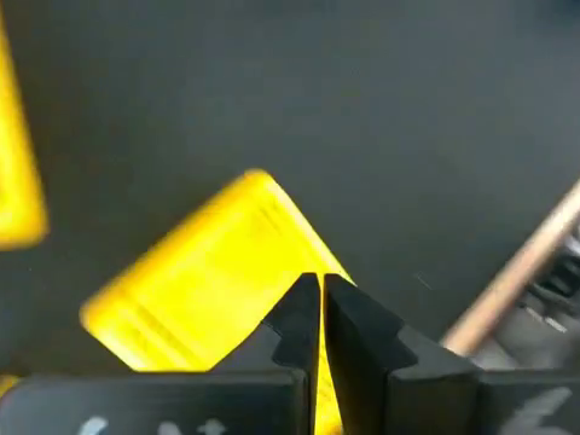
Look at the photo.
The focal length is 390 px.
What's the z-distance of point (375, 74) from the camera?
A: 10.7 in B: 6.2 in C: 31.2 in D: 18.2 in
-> A
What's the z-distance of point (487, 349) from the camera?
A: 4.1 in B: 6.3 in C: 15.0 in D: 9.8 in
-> C
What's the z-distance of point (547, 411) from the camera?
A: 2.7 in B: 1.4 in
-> B
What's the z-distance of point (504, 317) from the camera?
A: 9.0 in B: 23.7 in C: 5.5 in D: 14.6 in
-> D
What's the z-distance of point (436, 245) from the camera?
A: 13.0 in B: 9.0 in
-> A
